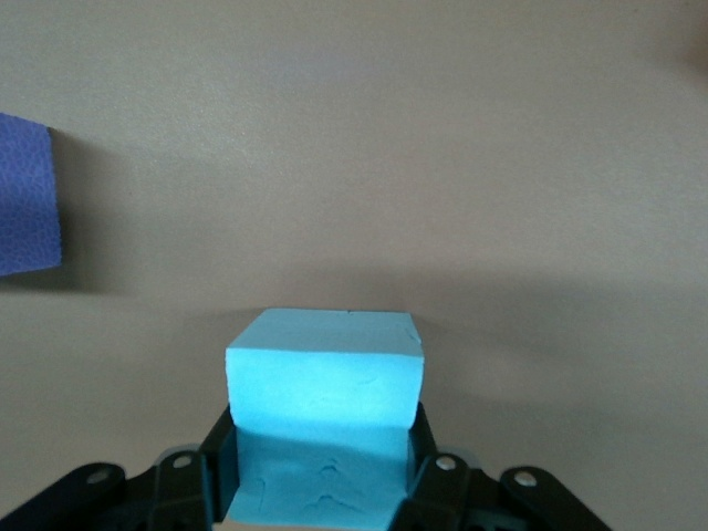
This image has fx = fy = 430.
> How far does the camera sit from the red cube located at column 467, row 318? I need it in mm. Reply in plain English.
I'd need a view that shows the red cube, and this one doesn't.
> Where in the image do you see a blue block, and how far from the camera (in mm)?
column 323, row 425, 136 millimeters
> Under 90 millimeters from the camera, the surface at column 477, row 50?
no
